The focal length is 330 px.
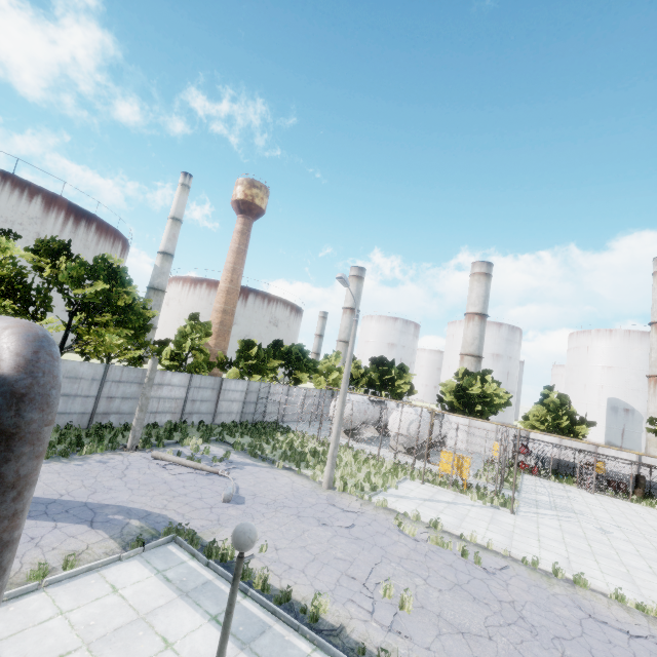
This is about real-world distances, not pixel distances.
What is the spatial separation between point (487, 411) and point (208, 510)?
37.5 metres

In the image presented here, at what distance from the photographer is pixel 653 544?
666 inches

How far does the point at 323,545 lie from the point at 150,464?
912 centimetres

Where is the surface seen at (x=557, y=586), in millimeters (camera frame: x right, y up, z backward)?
(7596, -8547, -10875)

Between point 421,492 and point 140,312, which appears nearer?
point 421,492

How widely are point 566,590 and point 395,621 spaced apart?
700 centimetres

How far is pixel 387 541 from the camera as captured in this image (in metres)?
11.8

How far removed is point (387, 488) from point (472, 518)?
14.2ft

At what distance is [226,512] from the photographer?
11.7m

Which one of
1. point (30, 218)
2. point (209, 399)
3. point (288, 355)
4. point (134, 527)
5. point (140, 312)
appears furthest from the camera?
point (30, 218)

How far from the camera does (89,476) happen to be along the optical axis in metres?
12.6

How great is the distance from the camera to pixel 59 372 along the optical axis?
364 centimetres

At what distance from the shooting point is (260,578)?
828 centimetres

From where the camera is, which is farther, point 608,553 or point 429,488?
point 429,488

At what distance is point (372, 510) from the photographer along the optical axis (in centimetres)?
1443

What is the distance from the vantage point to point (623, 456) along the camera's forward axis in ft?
101

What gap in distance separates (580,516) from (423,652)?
18.4 m

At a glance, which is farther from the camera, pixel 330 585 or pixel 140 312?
pixel 140 312

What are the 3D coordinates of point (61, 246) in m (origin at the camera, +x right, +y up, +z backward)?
(-15.11, 4.61, -18.56)

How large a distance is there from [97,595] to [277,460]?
12.3 meters

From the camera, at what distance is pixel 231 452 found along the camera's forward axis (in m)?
19.4

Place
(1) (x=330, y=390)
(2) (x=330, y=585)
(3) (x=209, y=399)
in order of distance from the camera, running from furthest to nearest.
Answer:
(1) (x=330, y=390)
(3) (x=209, y=399)
(2) (x=330, y=585)

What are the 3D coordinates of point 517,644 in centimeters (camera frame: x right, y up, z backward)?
(452, -753, -784)
